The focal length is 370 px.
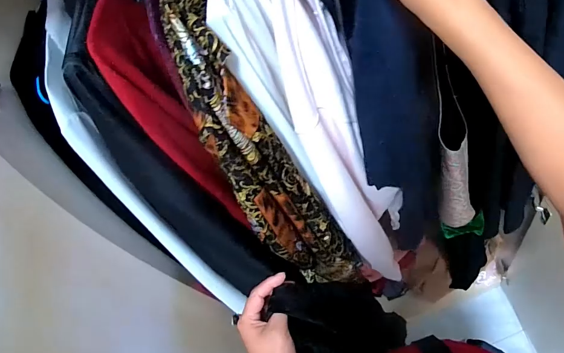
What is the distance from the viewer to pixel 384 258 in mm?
707

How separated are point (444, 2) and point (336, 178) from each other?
1.047 feet

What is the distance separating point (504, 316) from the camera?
1.229 m

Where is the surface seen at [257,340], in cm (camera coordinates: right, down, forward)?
(-3.9, 18.7, 40.3)

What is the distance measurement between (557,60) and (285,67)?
381mm

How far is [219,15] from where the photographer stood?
1.157 ft

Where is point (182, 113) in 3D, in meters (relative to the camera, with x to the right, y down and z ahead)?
(-0.130, -0.076, 0.460)

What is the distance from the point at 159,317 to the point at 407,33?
0.613 metres

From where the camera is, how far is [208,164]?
495 millimetres

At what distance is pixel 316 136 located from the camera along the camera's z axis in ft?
1.520

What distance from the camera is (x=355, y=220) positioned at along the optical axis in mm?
606

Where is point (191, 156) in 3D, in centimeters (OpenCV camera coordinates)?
(-12.2, -2.4, 48.3)

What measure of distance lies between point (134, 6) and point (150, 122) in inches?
6.19

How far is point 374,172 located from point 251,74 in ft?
0.738

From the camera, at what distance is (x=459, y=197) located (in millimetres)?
557

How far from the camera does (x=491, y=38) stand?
0.241m

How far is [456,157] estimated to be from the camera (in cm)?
47.5
